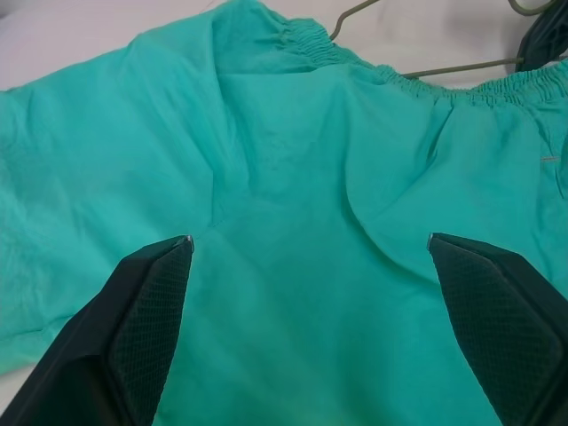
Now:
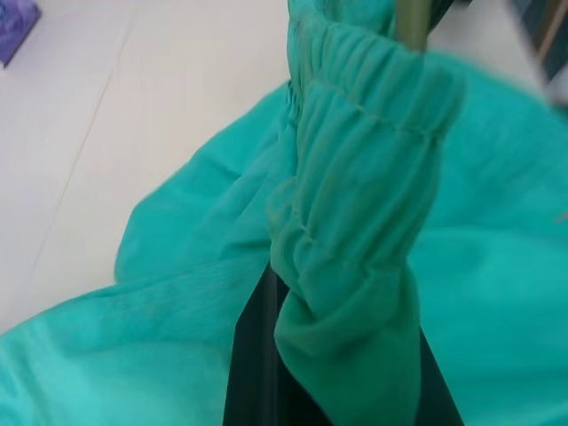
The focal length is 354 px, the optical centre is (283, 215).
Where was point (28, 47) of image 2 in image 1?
out of view
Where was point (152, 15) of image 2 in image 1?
out of view
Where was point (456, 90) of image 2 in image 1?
moved
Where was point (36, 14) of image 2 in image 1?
out of view
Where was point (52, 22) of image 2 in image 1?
out of view
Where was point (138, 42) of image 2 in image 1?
out of view
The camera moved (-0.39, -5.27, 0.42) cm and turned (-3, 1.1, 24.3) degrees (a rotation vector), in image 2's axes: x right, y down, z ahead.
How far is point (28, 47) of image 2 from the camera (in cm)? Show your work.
In image 1: out of view, so can't triangulate
Depth ≈ 45.7 cm
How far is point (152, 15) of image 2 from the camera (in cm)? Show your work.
In image 1: out of view, so can't triangulate
Depth ≈ 41.6 cm
